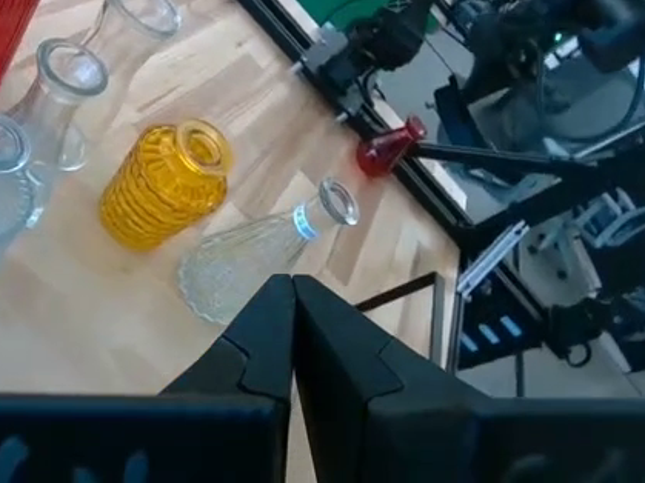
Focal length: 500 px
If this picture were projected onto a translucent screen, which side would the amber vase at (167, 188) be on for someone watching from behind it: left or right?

Right

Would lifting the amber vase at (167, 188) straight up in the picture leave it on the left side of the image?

Yes

